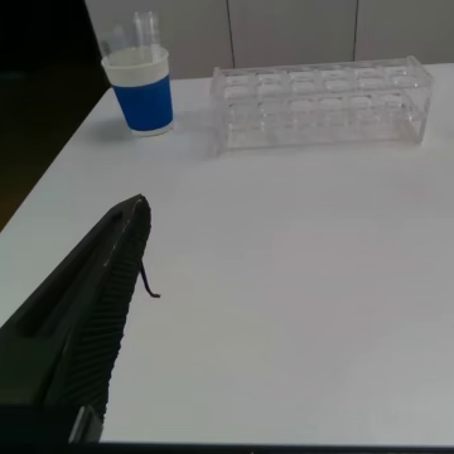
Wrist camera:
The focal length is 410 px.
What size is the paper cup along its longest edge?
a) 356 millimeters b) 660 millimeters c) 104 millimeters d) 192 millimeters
c
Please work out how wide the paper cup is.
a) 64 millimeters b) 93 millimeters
a
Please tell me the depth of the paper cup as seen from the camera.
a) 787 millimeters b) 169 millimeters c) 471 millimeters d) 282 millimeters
c
